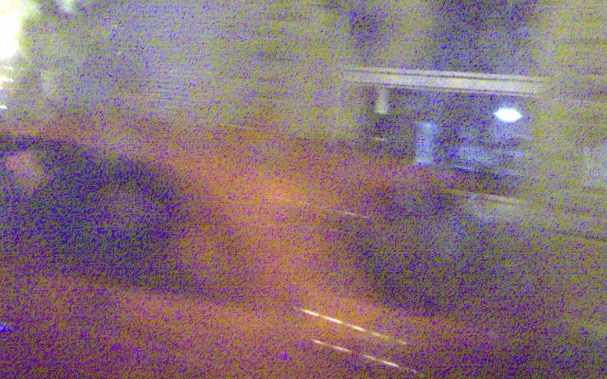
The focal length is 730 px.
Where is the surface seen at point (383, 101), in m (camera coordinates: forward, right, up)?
(6.67, 0.73, 0.77)

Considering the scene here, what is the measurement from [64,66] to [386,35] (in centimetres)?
392

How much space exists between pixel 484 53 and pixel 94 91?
35.7 ft

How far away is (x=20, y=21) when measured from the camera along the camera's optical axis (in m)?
9.08

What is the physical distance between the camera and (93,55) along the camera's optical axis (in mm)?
8516

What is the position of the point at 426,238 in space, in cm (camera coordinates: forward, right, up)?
(236, 40, -15)

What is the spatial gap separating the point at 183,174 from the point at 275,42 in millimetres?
4708

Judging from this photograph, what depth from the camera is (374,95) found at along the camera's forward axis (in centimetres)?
663

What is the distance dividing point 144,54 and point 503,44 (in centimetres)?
1068

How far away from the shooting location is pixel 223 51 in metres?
7.15

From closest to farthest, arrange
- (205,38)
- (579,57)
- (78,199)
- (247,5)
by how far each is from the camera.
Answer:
(78,199)
(579,57)
(247,5)
(205,38)

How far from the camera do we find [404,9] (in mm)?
6614

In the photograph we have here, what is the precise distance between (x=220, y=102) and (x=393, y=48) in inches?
68.5

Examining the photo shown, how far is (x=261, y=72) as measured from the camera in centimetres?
682

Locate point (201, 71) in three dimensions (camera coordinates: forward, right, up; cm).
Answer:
(772, -104, 117)

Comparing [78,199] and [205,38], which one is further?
[205,38]

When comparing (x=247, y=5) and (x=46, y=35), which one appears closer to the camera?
(x=247, y=5)

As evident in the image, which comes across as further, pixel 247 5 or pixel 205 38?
pixel 205 38

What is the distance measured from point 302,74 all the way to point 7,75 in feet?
14.4

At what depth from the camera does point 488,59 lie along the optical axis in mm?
16897

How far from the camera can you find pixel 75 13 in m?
8.50

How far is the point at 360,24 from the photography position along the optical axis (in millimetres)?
6598

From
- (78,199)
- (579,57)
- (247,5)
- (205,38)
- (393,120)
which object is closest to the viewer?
(78,199)
